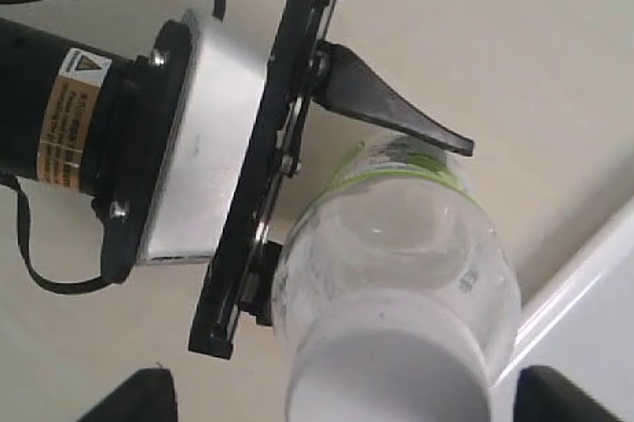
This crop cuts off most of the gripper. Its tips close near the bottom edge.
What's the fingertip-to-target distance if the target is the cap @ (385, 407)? Roughly 7 millimeters.
